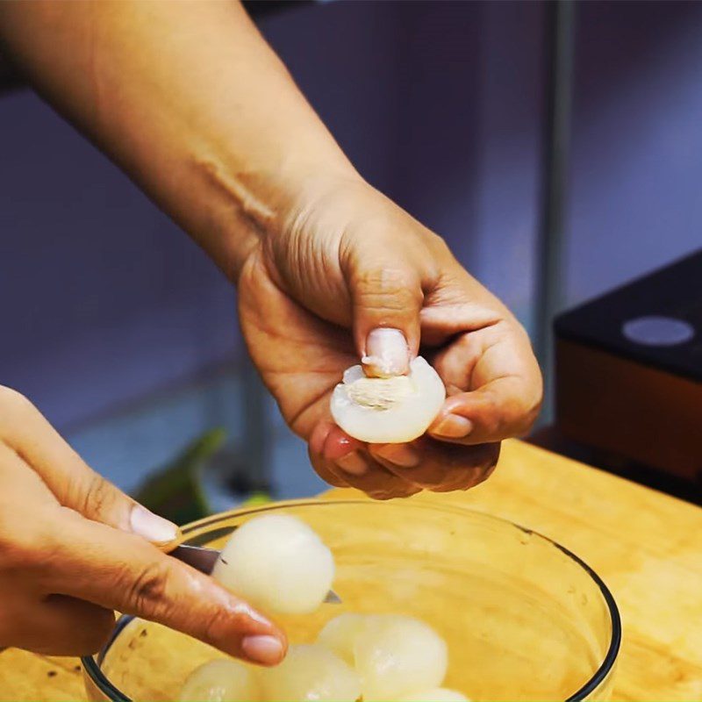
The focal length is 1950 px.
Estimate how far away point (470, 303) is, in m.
0.66
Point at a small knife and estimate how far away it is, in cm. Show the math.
Position in the image: (211, 558)
Edges: (168, 551), (340, 600)
Span in pixels = √((340 - 168)² + (600 - 551)²) = 179 px
Real span ≈ 5.0 cm
Depth = focal length × real span / span in pixels = 1950 × 5.0 / 179 = 54.5 cm
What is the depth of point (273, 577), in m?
0.54
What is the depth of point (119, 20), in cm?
71.2
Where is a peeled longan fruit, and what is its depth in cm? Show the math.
Position in the image: (276, 564)
Edges: (223, 549), (332, 581)
Span in pixels = √((332 - 223)² + (581 - 549)²) = 114 px
Real span ≈ 3.1 cm
Depth = focal length × real span / span in pixels = 1950 × 3.1 / 114 = 53.0 cm
